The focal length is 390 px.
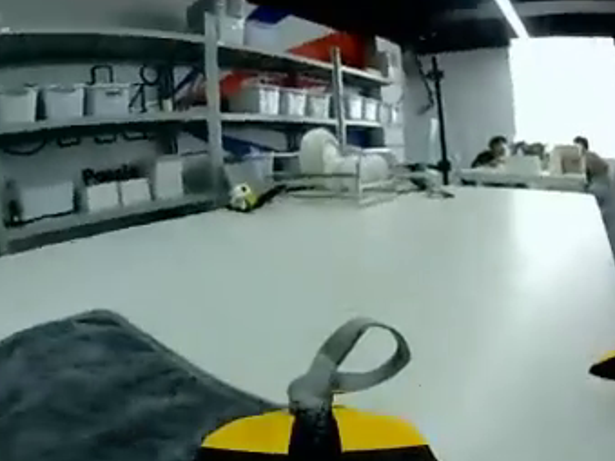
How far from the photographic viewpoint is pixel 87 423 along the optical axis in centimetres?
17.7

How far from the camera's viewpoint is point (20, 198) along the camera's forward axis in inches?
71.05

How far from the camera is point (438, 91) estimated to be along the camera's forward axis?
204.6 cm

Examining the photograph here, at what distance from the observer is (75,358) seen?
248 millimetres

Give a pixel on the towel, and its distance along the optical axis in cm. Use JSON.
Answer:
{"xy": [93, 403], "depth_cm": 19.8}

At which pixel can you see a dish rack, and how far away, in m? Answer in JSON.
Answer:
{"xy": [329, 160], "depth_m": 1.266}

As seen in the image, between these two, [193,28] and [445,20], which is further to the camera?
[445,20]

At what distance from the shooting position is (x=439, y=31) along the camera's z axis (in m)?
5.39

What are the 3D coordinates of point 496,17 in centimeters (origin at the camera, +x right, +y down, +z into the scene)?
(292.4, -334.6, 479.6)

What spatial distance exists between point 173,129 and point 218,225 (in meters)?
2.25

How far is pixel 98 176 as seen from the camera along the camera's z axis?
2.52m

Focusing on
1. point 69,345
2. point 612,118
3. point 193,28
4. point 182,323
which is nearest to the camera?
point 69,345

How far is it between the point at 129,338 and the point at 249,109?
298.9 centimetres

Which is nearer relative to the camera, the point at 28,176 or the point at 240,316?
the point at 240,316

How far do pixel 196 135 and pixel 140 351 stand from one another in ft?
10.12

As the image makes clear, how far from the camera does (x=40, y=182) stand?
215.5cm

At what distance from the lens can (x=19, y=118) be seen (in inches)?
65.00

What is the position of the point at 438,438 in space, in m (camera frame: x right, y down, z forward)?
(0.082, 0.130, 0.206)

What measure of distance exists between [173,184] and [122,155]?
1.663 ft
